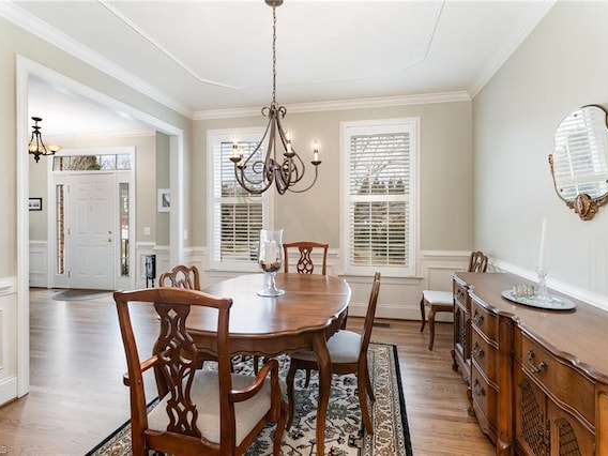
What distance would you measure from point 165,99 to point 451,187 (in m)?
3.68

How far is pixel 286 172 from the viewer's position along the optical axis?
2.60 m

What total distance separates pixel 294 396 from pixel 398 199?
276cm

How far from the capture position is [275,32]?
264cm

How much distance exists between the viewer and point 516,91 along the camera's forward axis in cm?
267

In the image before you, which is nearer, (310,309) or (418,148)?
(310,309)

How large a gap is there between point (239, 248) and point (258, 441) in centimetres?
298

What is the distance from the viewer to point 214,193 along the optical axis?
15.4 ft

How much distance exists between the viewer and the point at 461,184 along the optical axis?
13.0ft

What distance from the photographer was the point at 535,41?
2349 mm

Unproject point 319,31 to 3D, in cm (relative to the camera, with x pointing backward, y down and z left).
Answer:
(-264, -159, -13)

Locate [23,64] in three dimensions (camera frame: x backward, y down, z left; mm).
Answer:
(-2407, -1204, 2071)

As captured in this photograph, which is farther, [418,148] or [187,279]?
[418,148]

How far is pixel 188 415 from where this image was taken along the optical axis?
1.40m

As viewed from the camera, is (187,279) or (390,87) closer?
(187,279)

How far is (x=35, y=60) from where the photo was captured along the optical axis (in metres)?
2.52

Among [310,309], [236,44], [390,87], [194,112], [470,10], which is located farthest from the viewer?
[194,112]

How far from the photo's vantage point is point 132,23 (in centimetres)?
253

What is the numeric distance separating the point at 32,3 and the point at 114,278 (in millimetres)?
4570

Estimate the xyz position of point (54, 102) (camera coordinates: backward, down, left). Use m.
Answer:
(-4.25, -1.64, 3.25)

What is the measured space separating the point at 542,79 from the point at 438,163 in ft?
5.81

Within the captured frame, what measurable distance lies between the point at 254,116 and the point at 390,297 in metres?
3.03

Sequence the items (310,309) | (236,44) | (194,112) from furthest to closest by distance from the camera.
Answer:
1. (194,112)
2. (236,44)
3. (310,309)
